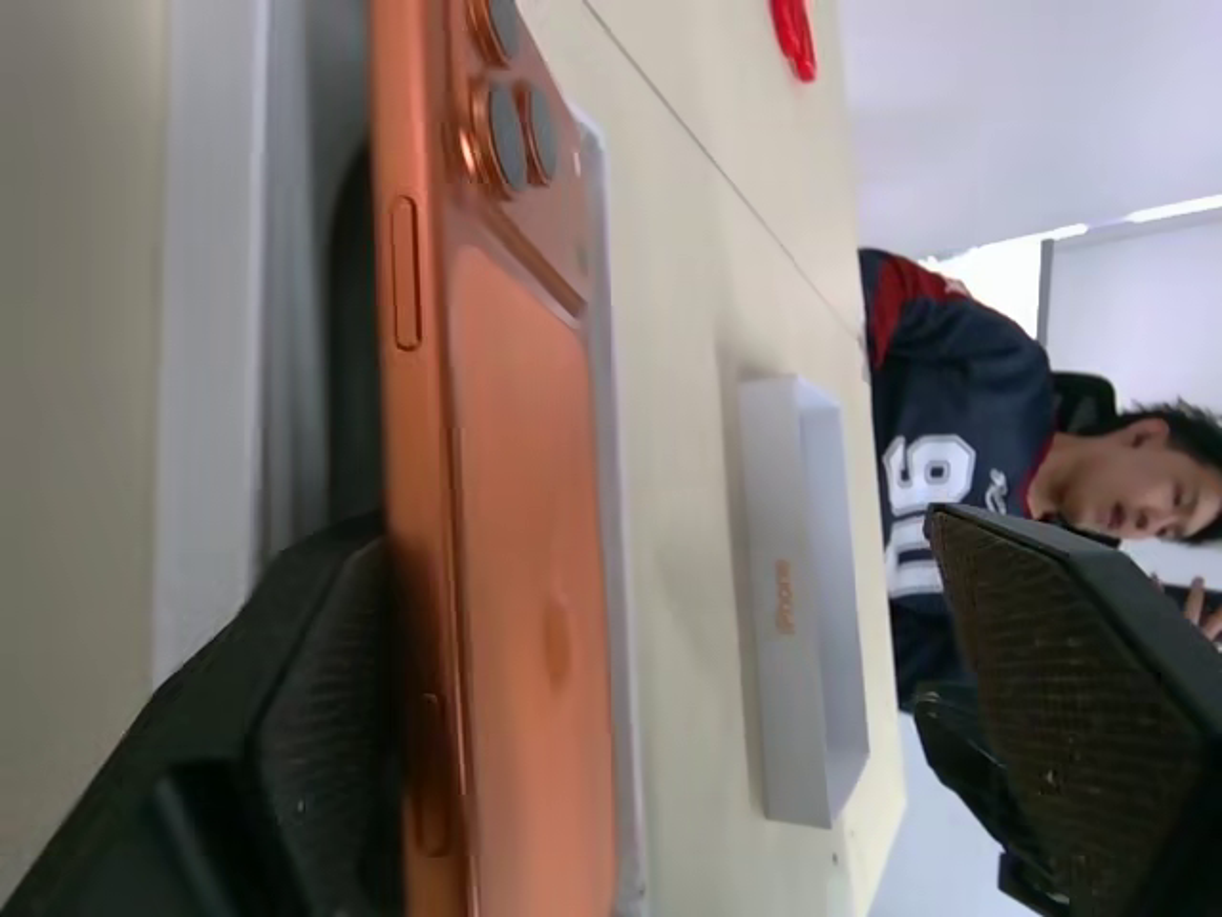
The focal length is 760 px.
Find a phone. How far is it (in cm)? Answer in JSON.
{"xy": [485, 230], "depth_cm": 9.7}
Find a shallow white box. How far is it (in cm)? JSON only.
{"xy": [804, 591], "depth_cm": 30.5}
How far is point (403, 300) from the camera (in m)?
0.082
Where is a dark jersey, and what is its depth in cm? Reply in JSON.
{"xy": [974, 459], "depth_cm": 103.9}
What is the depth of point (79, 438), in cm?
9.0
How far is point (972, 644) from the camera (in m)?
0.091
